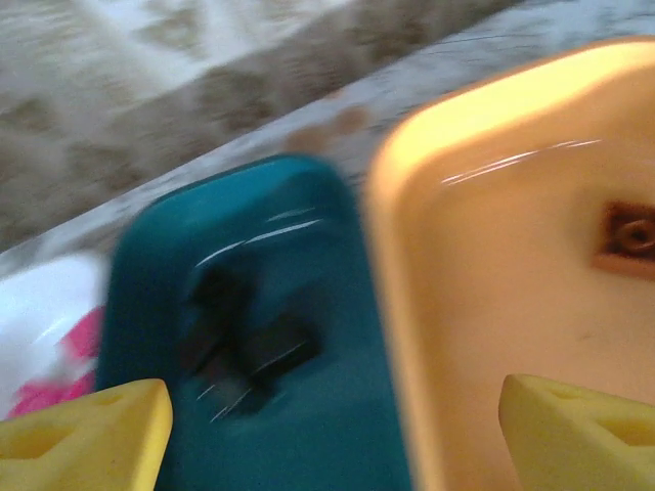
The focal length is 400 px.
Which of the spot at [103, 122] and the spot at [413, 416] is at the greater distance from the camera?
The spot at [103, 122].
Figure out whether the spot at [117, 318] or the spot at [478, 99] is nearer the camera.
The spot at [478, 99].
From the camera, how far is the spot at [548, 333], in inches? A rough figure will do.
About 8 inches.
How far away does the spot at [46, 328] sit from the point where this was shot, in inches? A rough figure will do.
About 13 inches.
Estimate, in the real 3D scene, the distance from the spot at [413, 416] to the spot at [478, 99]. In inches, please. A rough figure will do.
About 6 inches.
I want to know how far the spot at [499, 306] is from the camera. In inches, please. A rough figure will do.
About 8 inches.
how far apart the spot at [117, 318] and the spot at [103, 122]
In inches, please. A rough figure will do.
About 7 inches.
